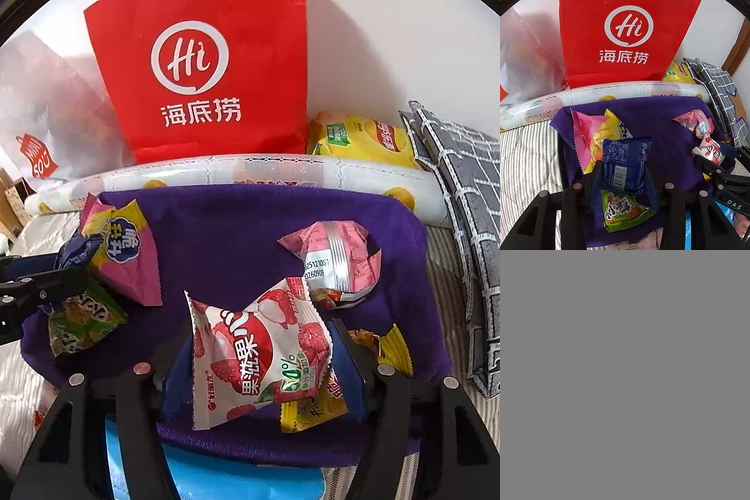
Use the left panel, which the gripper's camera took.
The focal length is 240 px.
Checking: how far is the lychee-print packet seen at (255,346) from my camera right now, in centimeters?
Its depth is about 9.2 centimeters.
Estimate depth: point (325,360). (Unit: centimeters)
Estimated at 9.4 centimeters.
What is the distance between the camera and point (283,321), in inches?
Close to 3.9 inches.
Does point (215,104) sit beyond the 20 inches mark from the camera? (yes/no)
No.
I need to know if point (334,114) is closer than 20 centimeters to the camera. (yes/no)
No.
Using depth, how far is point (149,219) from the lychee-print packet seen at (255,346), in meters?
It comes to 0.194 meters.
